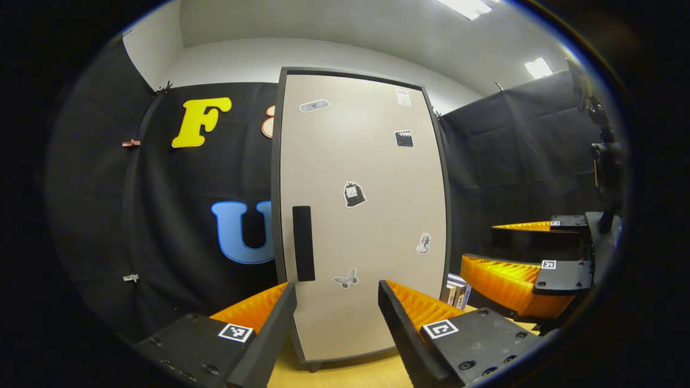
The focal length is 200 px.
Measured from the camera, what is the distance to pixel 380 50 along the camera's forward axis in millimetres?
1339

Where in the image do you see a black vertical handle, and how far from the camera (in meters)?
[304,243], 0.322 meters

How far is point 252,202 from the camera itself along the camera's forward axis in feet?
2.494

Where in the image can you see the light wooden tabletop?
[339,384]

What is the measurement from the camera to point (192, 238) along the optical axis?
63.0 centimetres

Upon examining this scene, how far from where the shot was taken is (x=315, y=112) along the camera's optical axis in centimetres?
36.7

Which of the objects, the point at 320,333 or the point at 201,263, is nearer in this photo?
the point at 320,333

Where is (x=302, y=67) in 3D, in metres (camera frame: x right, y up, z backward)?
(-0.101, 0.357, -0.382)

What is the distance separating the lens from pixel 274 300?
11.4 cm

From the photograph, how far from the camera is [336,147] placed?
0.365 metres

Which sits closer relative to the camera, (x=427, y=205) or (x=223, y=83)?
(x=427, y=205)

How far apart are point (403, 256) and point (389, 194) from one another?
14.9 centimetres

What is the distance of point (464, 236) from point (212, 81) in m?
1.931

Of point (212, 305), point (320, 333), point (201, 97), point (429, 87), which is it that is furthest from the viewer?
point (429, 87)

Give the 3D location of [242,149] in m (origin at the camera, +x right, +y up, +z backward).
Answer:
(-0.467, 0.232, -0.782)

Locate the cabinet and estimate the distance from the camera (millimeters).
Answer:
(364, 213), 361 millimeters

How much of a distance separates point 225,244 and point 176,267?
12.02 inches

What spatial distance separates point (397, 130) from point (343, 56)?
126.3 centimetres

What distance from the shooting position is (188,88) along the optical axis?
671 mm

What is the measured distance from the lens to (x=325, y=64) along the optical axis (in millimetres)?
1053
